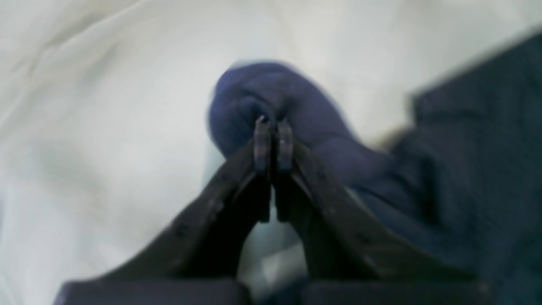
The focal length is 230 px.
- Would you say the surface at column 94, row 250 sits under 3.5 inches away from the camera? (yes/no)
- No
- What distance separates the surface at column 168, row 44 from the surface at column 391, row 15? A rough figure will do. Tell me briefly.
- ~7 inches
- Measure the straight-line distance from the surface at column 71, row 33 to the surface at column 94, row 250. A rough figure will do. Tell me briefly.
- Roughly 7 inches.
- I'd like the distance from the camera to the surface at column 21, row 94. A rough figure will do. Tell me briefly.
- Roughly 8 inches from the viewpoint.
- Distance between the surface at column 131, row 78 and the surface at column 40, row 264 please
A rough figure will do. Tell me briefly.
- Close to 6 inches.
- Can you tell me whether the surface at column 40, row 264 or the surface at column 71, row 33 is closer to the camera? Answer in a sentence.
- The nearer one is the surface at column 40, row 264.
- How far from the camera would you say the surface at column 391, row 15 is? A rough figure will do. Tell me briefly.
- Somewhere near 8 inches.
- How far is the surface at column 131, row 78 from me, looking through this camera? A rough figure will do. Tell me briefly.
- About 7 inches from the camera.
